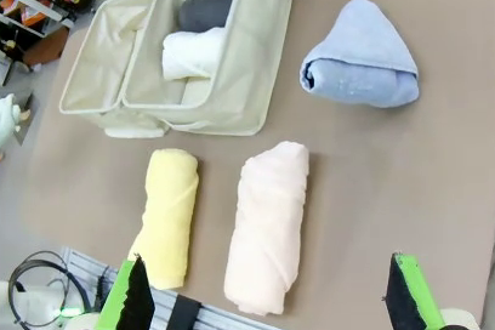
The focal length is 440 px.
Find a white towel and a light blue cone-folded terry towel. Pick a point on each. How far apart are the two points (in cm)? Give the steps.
White towel: at (263, 261), depth ≈ 56.9 cm
Light blue cone-folded terry towel: at (363, 63), depth ≈ 50.9 cm
Offset in the image plane ≈ 27.8 cm
Depth offset = 56.9 − 50.9 = 6.0 cm
Straight-line distance = √(offset in the image plane² + depth offset²) = √(27.8² + 6.0²) = 28.4 cm
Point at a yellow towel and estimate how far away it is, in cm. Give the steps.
Position in the image: (160, 243)
Edge pixels: (155, 286), (172, 149)
Size in the image = √((172 − 155)² + (286 − 149)²) = 138 px
Actual size ≈ 23.0 cm
Depth = focal length × actual size ÷ size in the image = 440 × 23.0 ÷ 138 = 73.3 cm
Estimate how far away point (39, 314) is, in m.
0.94
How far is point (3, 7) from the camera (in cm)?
327.2
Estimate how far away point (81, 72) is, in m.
0.90
